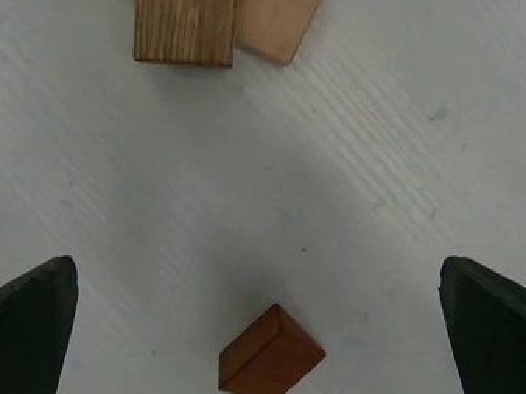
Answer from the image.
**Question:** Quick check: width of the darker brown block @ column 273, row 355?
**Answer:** 3.1 cm

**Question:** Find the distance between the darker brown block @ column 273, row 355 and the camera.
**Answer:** 20.4 cm

